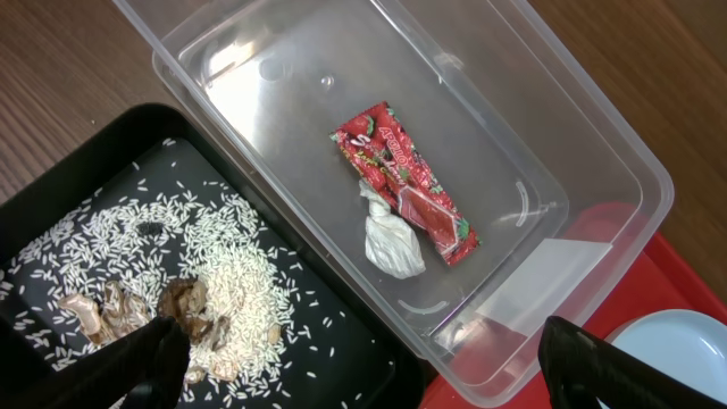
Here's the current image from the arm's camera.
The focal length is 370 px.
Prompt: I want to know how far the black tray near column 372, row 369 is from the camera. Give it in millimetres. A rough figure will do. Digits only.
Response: 276

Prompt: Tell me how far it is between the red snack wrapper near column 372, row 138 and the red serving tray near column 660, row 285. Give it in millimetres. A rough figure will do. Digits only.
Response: 293

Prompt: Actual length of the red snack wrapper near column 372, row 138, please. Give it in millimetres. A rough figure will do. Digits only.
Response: 134

